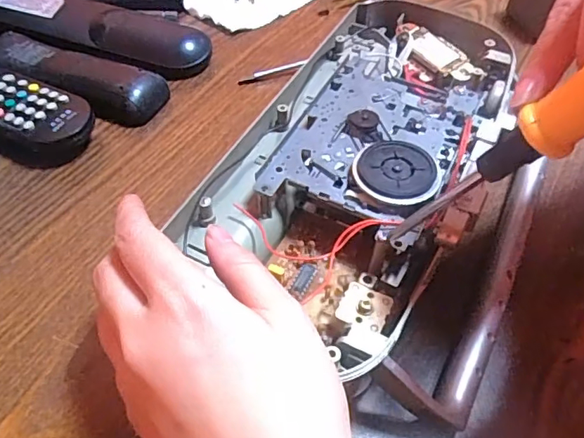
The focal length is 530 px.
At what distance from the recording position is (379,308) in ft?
0.779

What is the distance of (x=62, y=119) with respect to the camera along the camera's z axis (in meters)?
0.329

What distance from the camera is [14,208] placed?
313 mm

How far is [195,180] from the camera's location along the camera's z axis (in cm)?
33.1

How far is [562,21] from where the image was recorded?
17.6 cm

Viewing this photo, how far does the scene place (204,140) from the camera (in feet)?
1.169

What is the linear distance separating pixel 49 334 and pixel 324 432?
0.533 feet

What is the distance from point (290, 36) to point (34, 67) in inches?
7.96

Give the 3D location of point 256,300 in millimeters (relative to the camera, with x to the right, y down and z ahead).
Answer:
(-13, 29, 188)

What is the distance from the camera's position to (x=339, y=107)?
0.298 m

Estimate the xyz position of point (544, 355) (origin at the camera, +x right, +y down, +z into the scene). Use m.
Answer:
(0.123, 0.067, 0.265)

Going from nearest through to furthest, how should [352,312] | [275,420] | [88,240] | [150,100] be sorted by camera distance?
[275,420] → [352,312] → [88,240] → [150,100]

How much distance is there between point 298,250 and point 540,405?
0.435 ft

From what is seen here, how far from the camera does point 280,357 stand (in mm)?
173

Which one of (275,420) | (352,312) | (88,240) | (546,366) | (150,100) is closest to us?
(275,420)

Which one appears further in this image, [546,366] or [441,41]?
[441,41]

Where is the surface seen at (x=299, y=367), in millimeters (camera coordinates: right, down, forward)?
(2, 49, 175)

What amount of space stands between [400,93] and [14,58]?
28.5 cm

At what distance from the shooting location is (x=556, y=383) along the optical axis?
25.5cm

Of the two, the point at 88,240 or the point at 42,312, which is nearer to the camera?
the point at 42,312

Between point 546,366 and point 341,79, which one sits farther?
point 341,79

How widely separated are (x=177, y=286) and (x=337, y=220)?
4.71 inches

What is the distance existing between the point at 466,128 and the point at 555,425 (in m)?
0.150
